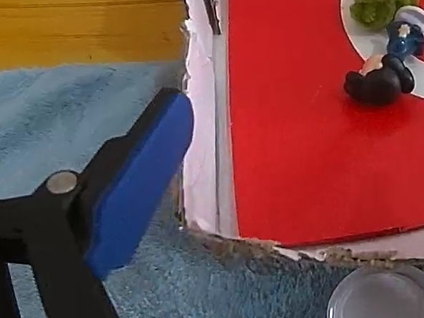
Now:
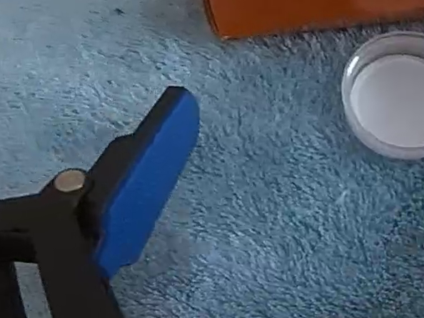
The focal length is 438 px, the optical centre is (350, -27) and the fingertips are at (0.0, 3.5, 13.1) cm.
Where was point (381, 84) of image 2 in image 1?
[363, 301]
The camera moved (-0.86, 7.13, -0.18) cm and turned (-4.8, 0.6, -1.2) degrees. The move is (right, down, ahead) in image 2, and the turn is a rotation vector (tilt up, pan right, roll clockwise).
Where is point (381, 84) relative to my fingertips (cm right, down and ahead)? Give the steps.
Same point in image 1: (363, 301)
Lens distortion: too large to triangulate
Depth ≈ 13.6 cm
Right of the camera = (x − centre x) × depth / focal length = (381 − 350) × 13.6 / 438 = 1.0 cm
Down from the camera = (y − centre y) × depth / focal length = (84 − (-27)) × 13.6 / 438 = 3.4 cm
Offset = (right, down, depth) − fingertips = (1.0, 3.4, 13.6) − (0.0, 3.5, 13.1) = (1.0, -0.1, 0.5) cm
Would the fingertips close on that exact spot? maybe
